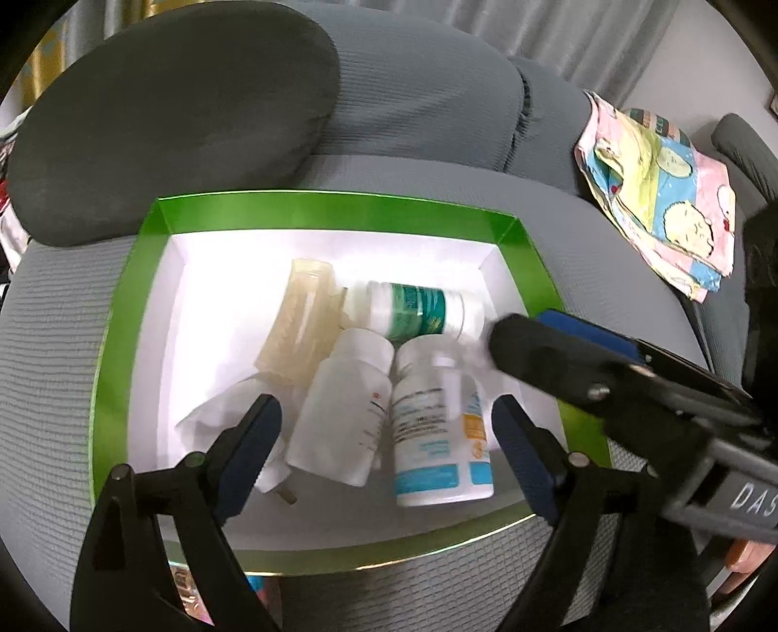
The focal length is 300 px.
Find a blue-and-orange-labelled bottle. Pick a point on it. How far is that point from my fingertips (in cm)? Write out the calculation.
Where the fingertips would meet: at (390, 396), depth ≈ 13.1 cm
Blue-and-orange-labelled bottle: at (438, 438), depth ≈ 13.0 cm
Ahead = object depth − fingertip depth = 13.0 − 13.1 = -0.1 cm
Right of the fingertips ≈ 2.2 cm
Down from the fingertips ≈ 2.1 cm
Distance = √(ahead² + right² + down²) = √((-0.1)² + 2.2² + 2.1²) = 3.0 cm
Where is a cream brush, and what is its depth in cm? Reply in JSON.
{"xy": [302, 336], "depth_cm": 16.8}
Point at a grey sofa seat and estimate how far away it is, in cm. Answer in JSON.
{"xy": [608, 272], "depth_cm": 36.5}
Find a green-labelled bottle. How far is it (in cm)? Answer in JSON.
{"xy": [418, 311], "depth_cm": 17.9}
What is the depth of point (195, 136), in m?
0.158
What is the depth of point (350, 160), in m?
0.319
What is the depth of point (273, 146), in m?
0.178
